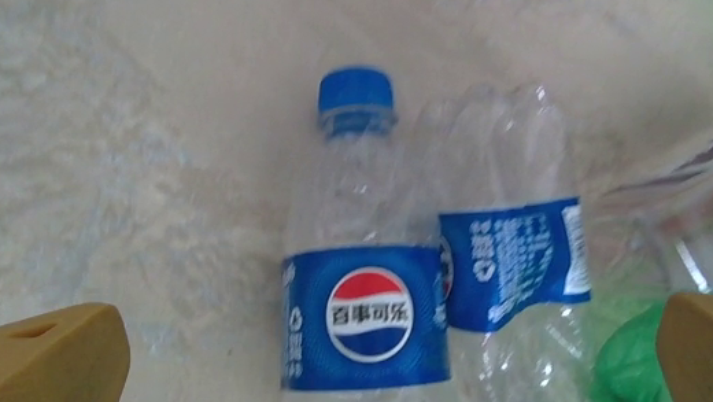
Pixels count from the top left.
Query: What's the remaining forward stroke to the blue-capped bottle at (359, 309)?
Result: ~2.1 inches
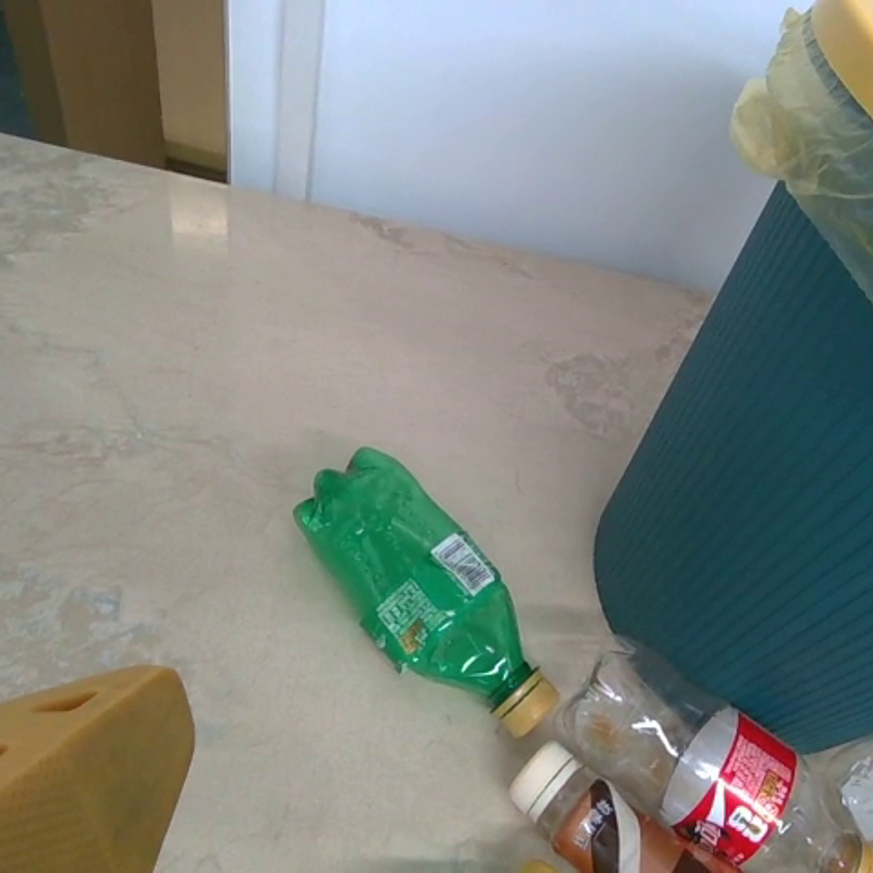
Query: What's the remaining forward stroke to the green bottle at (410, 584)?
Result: ~8.1 inches
